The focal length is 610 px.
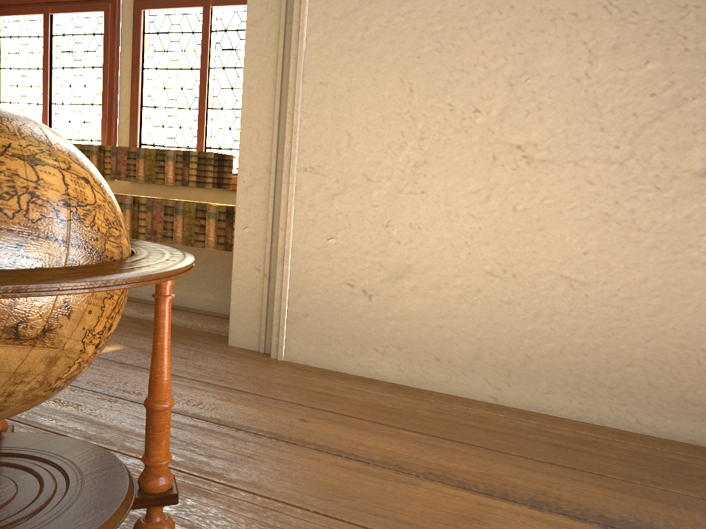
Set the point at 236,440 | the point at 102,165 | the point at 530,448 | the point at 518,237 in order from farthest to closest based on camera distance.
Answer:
the point at 102,165 → the point at 518,237 → the point at 530,448 → the point at 236,440

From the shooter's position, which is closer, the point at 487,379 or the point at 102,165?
the point at 487,379

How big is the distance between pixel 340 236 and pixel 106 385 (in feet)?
5.58

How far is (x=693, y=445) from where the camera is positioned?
3348 mm

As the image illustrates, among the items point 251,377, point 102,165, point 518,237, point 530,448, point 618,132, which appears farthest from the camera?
point 102,165

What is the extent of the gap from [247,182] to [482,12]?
1939 mm

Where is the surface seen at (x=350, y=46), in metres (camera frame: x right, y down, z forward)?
(-0.02, -1.48, 3.92)

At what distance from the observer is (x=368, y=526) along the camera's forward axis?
7.42 ft

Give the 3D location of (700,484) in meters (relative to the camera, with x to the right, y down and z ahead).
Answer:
(1.63, 0.97, 2.86)

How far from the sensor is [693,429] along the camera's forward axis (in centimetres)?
336

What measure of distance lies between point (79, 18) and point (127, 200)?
220 cm

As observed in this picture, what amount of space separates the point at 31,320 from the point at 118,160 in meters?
4.08

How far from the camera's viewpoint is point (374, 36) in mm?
3845

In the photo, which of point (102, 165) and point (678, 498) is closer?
point (678, 498)

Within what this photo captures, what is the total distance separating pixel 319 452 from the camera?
9.38 feet

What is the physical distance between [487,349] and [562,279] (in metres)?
0.62

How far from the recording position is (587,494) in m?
2.66

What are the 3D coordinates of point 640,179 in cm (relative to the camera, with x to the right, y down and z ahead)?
(157, -53, 334)

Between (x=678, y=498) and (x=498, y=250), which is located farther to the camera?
(x=498, y=250)

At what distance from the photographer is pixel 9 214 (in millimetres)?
1399

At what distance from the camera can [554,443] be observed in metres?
3.20

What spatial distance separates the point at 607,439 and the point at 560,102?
1888mm

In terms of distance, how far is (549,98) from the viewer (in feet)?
11.4
